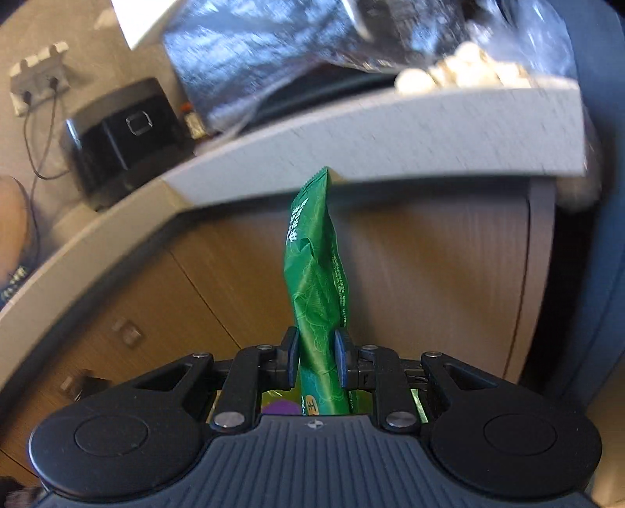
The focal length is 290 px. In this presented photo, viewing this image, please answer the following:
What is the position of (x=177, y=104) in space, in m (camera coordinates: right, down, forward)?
(-0.321, -0.377, 0.551)

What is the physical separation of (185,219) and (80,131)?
364 mm

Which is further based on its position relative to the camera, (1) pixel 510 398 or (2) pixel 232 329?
(2) pixel 232 329

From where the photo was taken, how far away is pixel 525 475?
3.3cm

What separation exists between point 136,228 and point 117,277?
6.6 centimetres

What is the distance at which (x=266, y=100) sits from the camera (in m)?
0.381

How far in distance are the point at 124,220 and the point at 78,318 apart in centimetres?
13.5

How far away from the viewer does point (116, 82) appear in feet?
2.217

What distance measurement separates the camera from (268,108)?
387mm

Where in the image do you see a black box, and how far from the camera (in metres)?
(125,137), 0.452 metres

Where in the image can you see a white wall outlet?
[39, 82]

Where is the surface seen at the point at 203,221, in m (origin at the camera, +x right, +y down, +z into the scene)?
(-0.158, -0.064, 0.388)

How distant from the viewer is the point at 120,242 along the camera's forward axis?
0.979 ft

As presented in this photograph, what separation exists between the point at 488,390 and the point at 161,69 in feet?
2.960

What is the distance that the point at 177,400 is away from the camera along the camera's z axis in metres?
0.061

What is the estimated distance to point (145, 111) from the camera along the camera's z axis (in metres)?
0.469

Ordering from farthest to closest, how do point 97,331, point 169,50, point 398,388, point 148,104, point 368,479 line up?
point 148,104 > point 169,50 > point 97,331 > point 398,388 > point 368,479

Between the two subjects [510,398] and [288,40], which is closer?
[510,398]

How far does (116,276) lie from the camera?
0.300m
